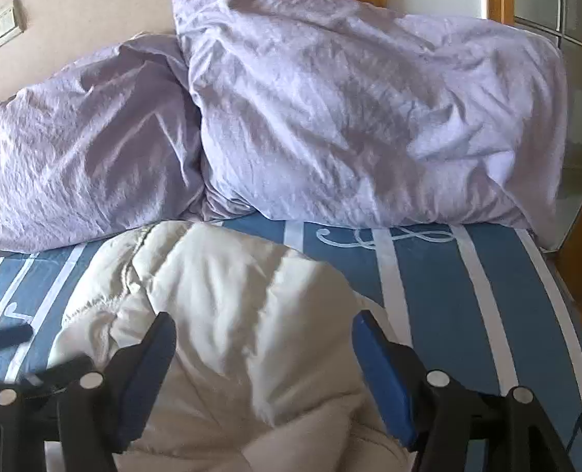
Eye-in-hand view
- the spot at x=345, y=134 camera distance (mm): 385
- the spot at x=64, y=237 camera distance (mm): 488
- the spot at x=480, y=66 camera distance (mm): 335
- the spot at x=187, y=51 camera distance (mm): 403
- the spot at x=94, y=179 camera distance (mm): 431
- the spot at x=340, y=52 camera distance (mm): 344
